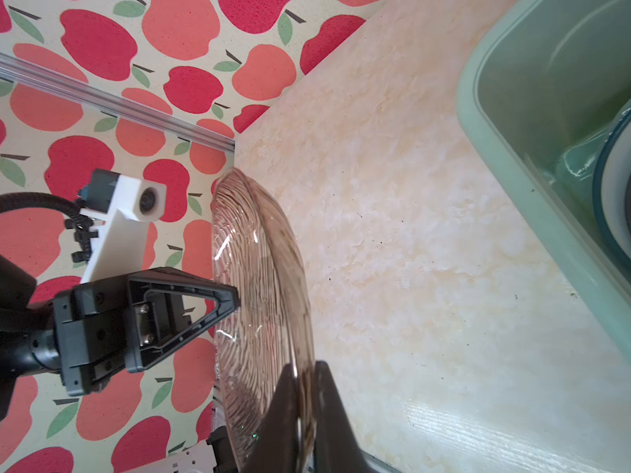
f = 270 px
The distance between the lens and the spot at pixel (383, 123) is 46.0 cm.
The segment joining the spot at pixel (383, 123) and the spot at pixel (221, 361) has a length of 41.9 cm.
Seen from the camera, the spot at pixel (303, 415) lies at a depth of 7.9 cm.
